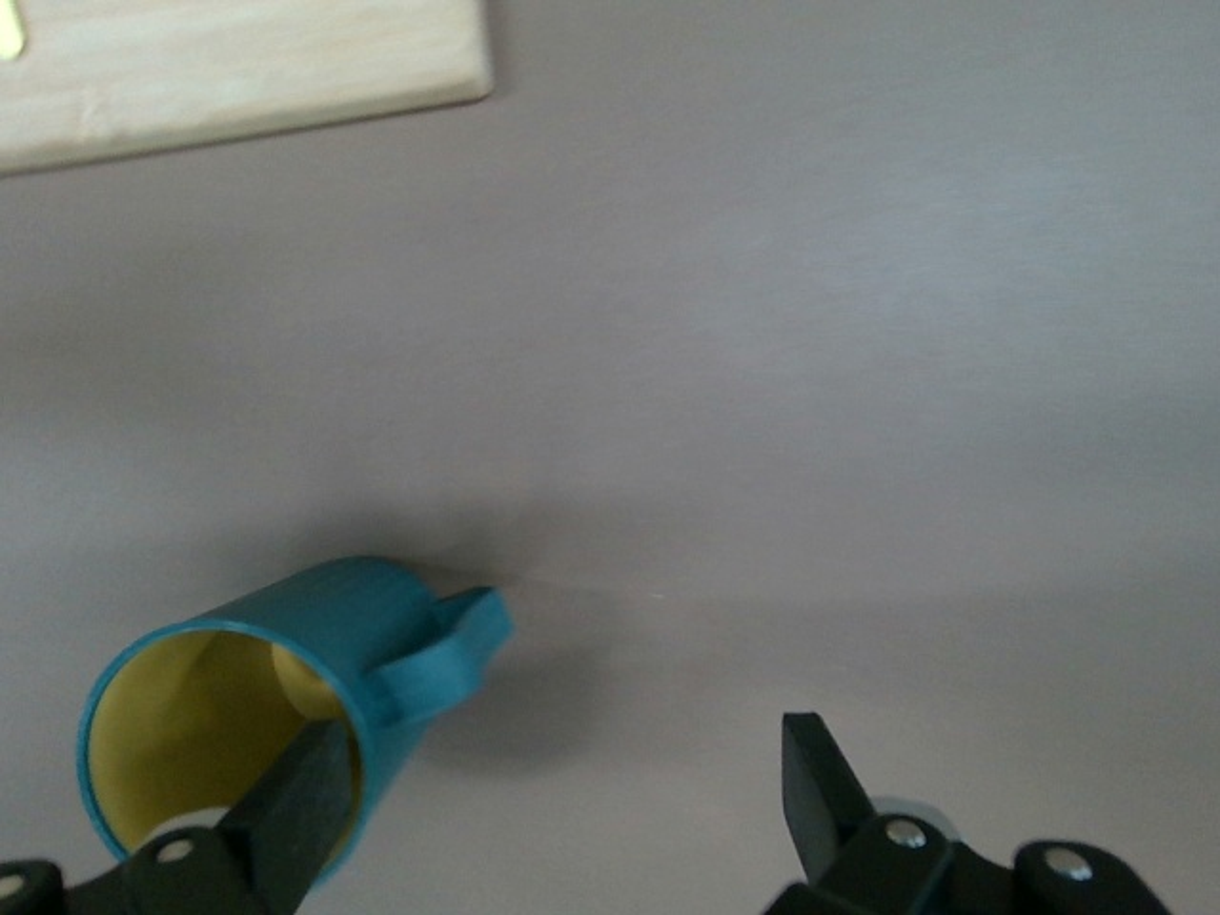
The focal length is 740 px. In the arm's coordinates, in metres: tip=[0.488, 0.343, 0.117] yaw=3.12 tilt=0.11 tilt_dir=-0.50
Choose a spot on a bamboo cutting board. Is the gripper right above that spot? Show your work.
Bamboo cutting board: pixel (111, 77)
Going straight down, the gripper lands at: (614, 598)
Error right in the image ≈ -0.171 m
Error up in the image ≈ 0.190 m
Image right, in the arm's axes = (cos(yaw), sin(yaw)) = (cos(3.12), sin(3.12)) = (-1.000, 0.022)
Image up, in the arm's axes = (-sin(yaw), cos(yaw)) = (-0.022, -1.000)
Move = error right × image right + error up × image up = -0.171 × (-1.000, 0.022) + 0.190 × (-0.022, -1.000) = (0.167, -0.194) m
Target = tip + move = (0.488, 0.343) + (0.167, -0.194) = (0.655, 0.149) m
Length of the move = √(0.167² + (-0.194)²) = 0.256 m
Lined up (within 0.02 m)? 0.256 ≥ 0.02, so no
